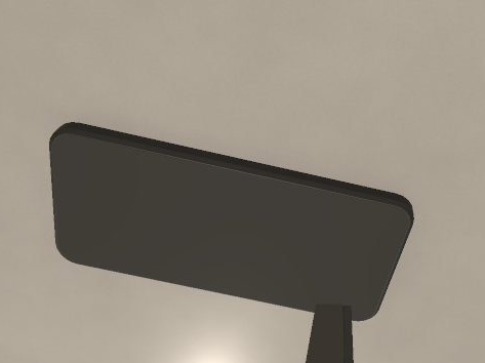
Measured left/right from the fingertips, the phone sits 0.070 m to the left.
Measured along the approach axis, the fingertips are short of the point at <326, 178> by 0.081 m.
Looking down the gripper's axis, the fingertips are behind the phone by 0.077 m.
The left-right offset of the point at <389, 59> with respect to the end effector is 0.006 m to the left.
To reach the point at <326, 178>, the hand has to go left.
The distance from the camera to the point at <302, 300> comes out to 0.251 m.
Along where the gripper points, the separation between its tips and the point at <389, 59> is 0.081 m.
